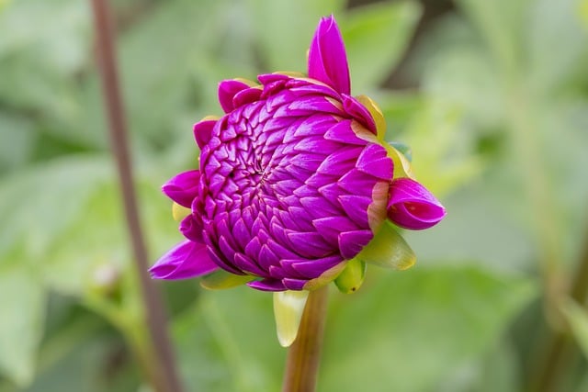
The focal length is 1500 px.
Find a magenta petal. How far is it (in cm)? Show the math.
Pixel: (329, 57)
Endpoints: (322, 18), (338, 92)
Span in pixels = sqrt((338 - 322)^2 + (92 - 18)^2) = 76 px
Real span ≈ 1.5 cm
Depth = focal length * real span / span in pixels = 1500 * 1.5 / 76 = 29.6 cm
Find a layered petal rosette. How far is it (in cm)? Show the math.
Pixel: (294, 184)
Endpoints: (153, 275), (382, 121)
Span in pixels = sqrt((382 - 153)^2 + (275 - 121)^2) = 276 px
Real span ≈ 5.6 cm
Depth = focal length * real span / span in pixels = 1500 * 5.6 / 276 = 30.4 cm
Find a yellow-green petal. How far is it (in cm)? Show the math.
Pixel: (288, 314)
Endpoints: (284, 346), (292, 290)
Span in pixels = sqrt((292 - 284)^2 + (346 - 290)^2) = 57 px
Real span ≈ 1.2 cm
Depth = focal length * real span / span in pixels = 1500 * 1.2 / 57 = 31.6 cm
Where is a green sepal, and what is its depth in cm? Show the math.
Pixel: (388, 250)
Endpoints: (367, 244), (415, 257)
Span in pixels = sqrt((415 - 367)^2 + (257 - 244)^2) = 50 px
Real span ≈ 1.0 cm
Depth = focal length * real span / span in pixels = 1500 * 1.0 / 50 = 30.0 cm
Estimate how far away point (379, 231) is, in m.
0.313
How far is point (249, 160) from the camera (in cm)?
30.6
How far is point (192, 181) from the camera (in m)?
0.320
